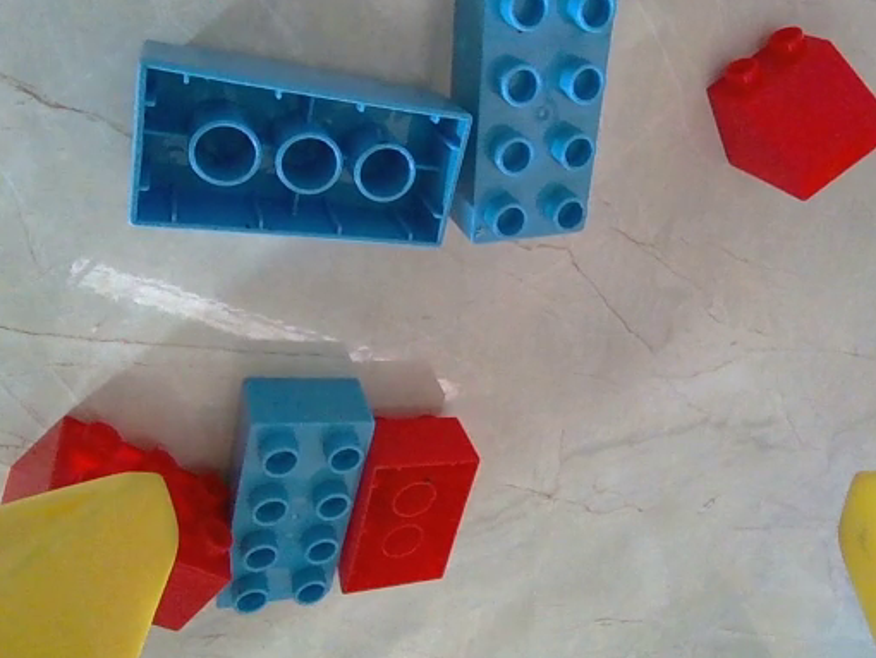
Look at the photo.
If a robot correctly reported which side of the sloped red brick at (799, 114) the smooth red block at (409, 499) is on, what did it report, right or left? left
If objects were handed over in order from the top of the image to the bottom, which of the smooth red block at (409, 499) or the sloped red brick at (799, 114) would be handed over last? the smooth red block
When swapping the smooth red block at (409, 499) and the sloped red brick at (799, 114), which object travels toward the left of the frame: the smooth red block at (409, 499) or the sloped red brick at (799, 114)? the sloped red brick
If the photo is trimmed a little at a time from the bottom, which of the smooth red block at (409, 499) or the upturned blue brick at (296, 165) gets cut off first? the smooth red block
If a person described the upturned blue brick at (296, 165) as being to the left of the studs-up blue brick at (538, 98) here, did they make an error? no
